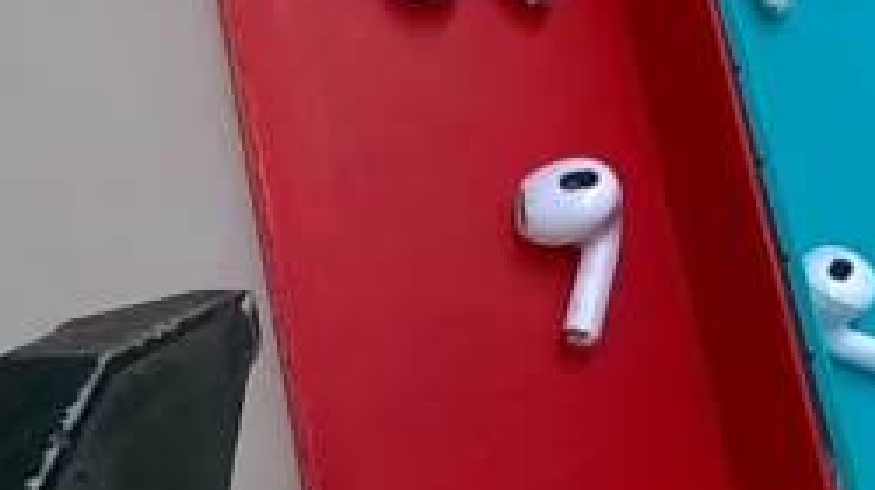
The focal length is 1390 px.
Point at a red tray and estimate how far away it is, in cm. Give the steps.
Location: (488, 463)
Edge pixels: (250, 161), (724, 51)
Apparent size = sqrt((724 - 250)**2 + (161 - 51)**2) = 487 px
Actual size ~ 7.9 cm
Depth = focal length * actual size / apparent size = 1390 * 7.9 / 487 = 22.5 cm
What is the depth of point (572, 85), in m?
0.245
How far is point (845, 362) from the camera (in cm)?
24.7
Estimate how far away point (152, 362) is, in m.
0.082
